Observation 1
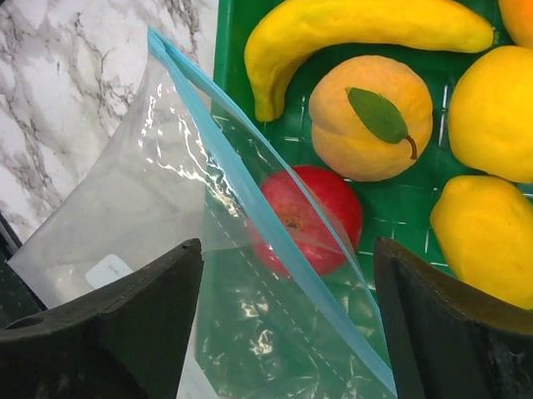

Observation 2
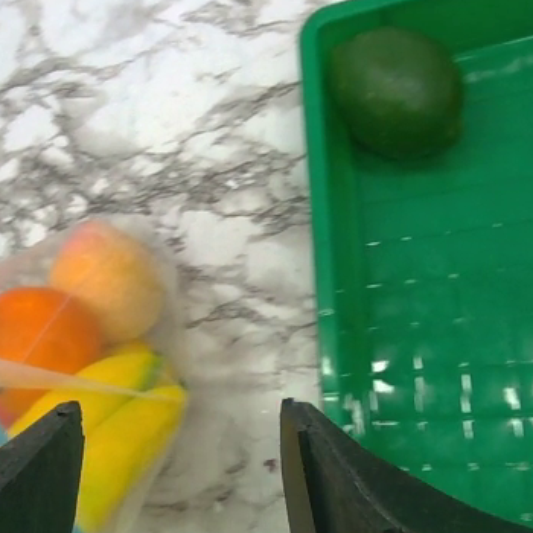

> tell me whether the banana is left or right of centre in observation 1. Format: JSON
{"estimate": "right"}
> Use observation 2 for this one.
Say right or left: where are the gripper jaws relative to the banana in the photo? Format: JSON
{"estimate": "right"}
